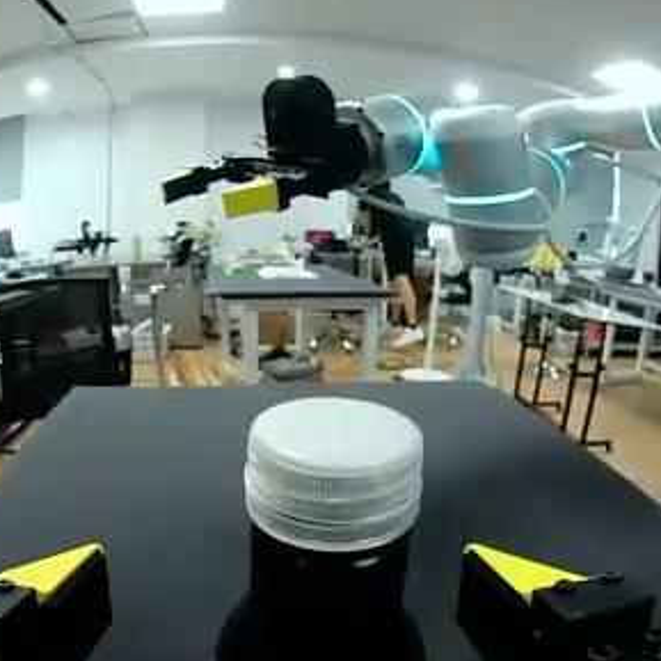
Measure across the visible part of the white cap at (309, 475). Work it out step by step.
True size ≈ 3.9 cm
Endpoints: (245, 475), (421, 475)
Size in pixels = 421 − 245 = 176 px
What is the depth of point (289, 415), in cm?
11.6
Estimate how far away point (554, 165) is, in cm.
54.6
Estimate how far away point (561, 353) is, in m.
3.274
